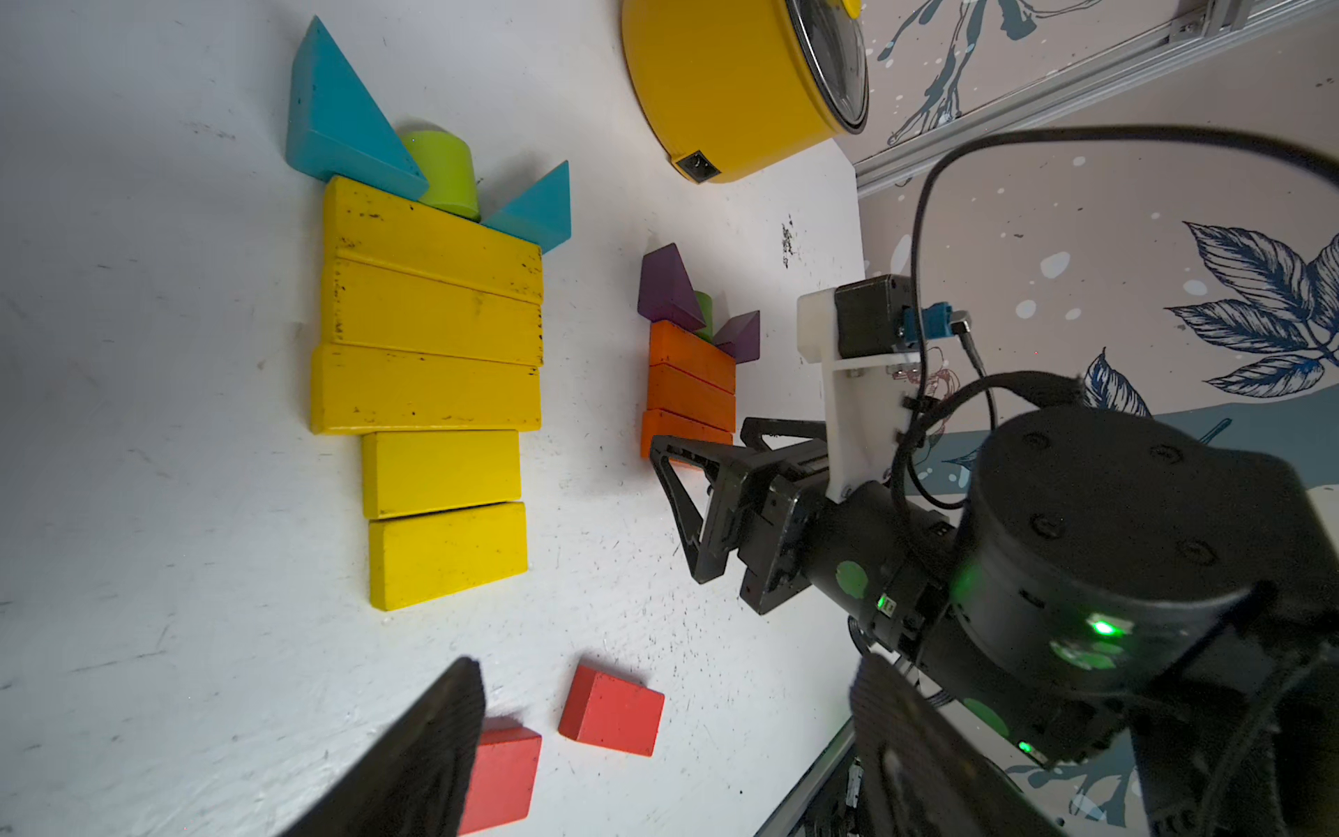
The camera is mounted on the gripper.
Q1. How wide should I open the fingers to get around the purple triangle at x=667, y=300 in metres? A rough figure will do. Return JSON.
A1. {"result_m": 0.04}

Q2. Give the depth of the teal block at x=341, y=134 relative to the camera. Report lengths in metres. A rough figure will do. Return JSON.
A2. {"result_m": 0.16}

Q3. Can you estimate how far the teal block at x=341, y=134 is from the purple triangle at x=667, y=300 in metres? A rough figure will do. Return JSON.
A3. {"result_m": 0.18}

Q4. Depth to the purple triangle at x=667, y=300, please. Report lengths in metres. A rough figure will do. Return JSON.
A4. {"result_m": 0.30}

